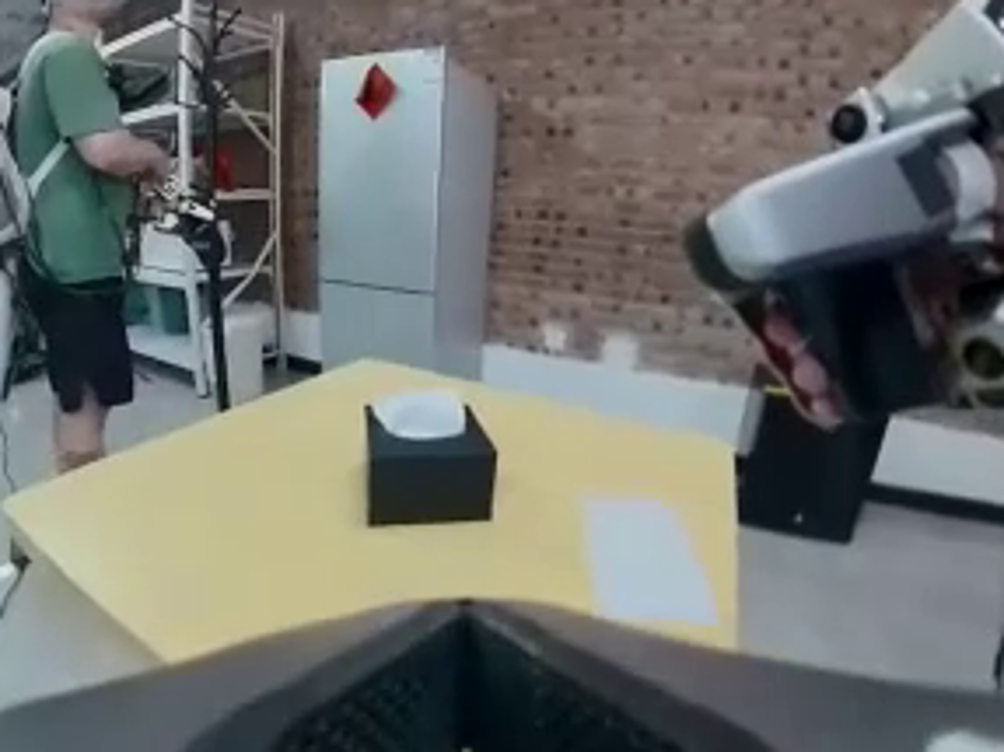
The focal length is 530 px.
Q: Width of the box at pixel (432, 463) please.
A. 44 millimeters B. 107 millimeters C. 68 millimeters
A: B
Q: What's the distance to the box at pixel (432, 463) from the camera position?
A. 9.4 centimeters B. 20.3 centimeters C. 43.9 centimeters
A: C
